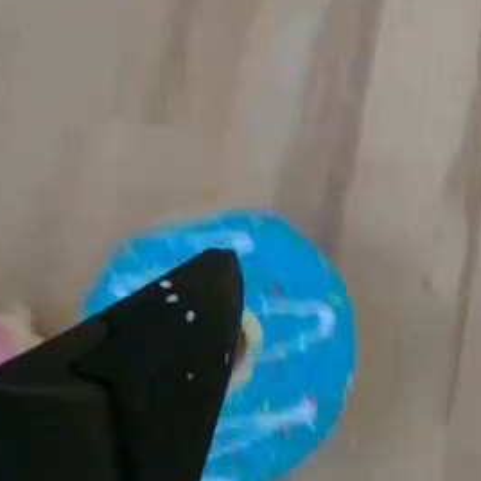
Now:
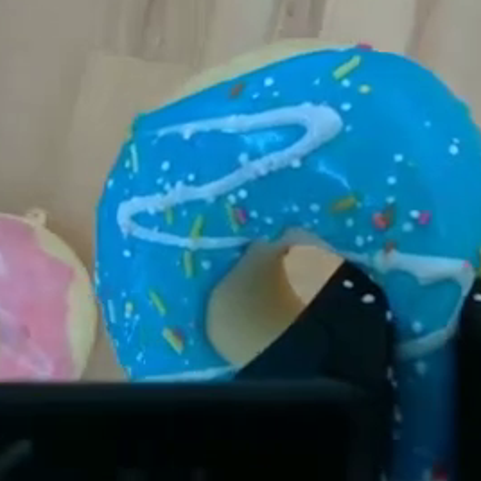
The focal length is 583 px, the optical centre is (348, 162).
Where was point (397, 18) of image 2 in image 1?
[457, 80]
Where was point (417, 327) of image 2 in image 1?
moved
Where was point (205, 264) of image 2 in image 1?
moved
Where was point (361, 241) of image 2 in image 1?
moved
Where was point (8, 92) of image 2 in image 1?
[0, 165]
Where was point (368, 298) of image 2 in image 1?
on the gripper
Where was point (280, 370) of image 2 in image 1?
on the gripper
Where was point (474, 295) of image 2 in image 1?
on the gripper
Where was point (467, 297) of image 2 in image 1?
on the gripper
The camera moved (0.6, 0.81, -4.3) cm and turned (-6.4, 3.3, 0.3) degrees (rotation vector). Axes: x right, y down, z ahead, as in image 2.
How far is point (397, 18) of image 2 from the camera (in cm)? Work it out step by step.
In image 1: (457, 80)
Lens distortion: small
Corrected for the turn = (457, 80) rotated by (6.4, -3.3, -0.3) degrees = (424, 13)
Shift in x = 424 − 397 = 27 px
Pixels from centre = 424 − 348 = 76 px
Depth = (focal length × move right − pixels from centre × move ahead) ÷ shift = (583 × 0.6 − 76 × (-4.3)) ÷ 27 = (349.8 − (-326.8)) ÷ 27 = 676.6 ÷ 27 = 25.1 cm
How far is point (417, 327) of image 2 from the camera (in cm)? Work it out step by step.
In image 1: it moved, so can't triangulate
Depth ≈ 8.2 cm
